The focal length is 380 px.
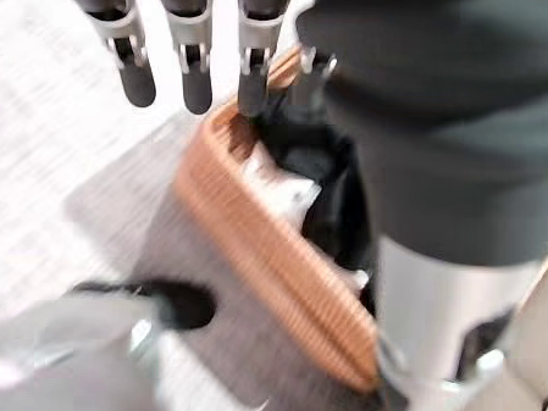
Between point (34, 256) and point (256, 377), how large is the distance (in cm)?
36.4

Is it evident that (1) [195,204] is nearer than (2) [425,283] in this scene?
No

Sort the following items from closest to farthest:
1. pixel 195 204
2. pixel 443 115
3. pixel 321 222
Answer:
pixel 443 115, pixel 321 222, pixel 195 204

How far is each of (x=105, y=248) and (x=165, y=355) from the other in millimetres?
178

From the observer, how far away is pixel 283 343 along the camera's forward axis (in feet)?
1.90

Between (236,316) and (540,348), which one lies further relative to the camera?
(236,316)

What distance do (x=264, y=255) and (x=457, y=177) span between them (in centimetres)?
40.1

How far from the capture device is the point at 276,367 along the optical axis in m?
0.57

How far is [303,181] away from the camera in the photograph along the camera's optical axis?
17.17 inches

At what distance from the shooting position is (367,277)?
426 millimetres

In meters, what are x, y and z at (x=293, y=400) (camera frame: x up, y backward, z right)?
(-0.294, -0.563, 0.029)

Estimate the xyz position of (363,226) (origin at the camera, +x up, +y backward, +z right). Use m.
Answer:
(-0.022, -0.411, 0.093)

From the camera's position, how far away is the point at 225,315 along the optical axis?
56.1cm

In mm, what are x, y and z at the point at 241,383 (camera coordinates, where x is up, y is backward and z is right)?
(-262, -546, -49)

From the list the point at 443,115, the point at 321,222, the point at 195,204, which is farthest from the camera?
the point at 195,204

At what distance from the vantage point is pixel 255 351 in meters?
0.56

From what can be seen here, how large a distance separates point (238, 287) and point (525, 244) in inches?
20.81

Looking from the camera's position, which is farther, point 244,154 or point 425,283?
point 244,154

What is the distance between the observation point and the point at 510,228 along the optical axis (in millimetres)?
68

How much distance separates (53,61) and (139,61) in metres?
0.54

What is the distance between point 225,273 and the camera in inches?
22.63

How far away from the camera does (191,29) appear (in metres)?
0.13
